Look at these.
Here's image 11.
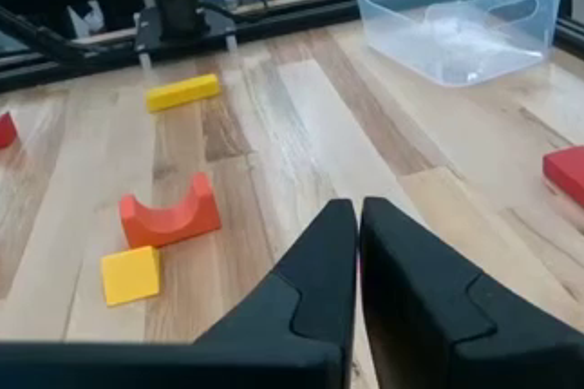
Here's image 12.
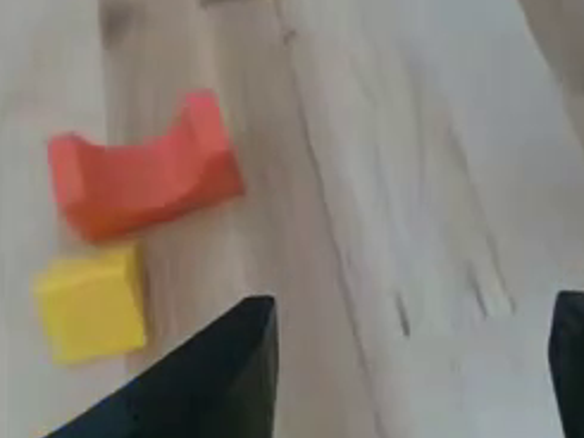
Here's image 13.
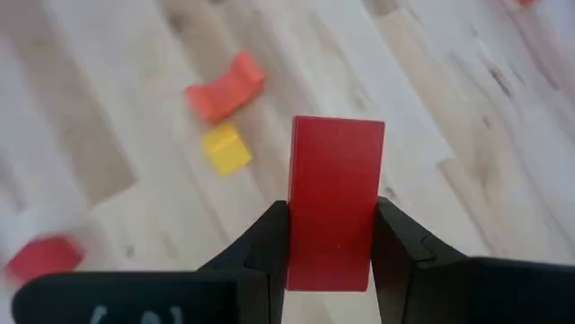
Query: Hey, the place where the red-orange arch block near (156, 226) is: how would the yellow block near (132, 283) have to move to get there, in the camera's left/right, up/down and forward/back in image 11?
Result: right: 0.5 centimetres, up: 2.7 centimetres, forward: 3.7 centimetres
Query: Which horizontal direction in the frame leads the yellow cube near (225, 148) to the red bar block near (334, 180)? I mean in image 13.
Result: right
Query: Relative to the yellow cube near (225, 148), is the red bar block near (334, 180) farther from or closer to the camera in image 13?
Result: closer
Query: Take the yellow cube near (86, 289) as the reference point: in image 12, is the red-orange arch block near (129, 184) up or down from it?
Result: up
